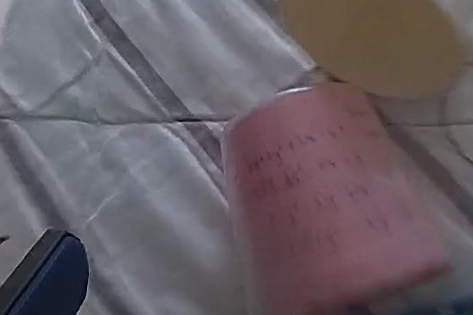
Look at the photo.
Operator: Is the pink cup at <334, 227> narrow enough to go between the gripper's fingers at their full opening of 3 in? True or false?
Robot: true
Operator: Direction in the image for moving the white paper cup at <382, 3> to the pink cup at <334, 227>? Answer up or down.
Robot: down
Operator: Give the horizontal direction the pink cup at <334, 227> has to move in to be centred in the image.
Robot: left
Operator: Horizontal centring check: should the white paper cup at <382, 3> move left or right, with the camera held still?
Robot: left
